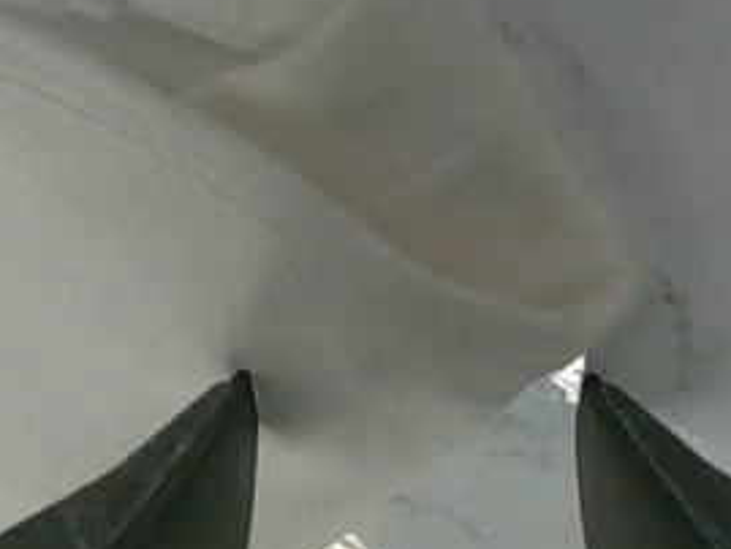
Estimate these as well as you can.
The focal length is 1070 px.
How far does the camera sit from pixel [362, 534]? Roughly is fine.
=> 17 cm.
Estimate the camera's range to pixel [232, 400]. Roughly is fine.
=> 14 cm.
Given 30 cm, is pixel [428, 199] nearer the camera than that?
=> Yes.
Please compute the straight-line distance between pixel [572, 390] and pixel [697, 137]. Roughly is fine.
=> 4 cm.
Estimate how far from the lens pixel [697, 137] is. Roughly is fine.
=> 13 cm.
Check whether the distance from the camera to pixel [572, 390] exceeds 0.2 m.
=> No.
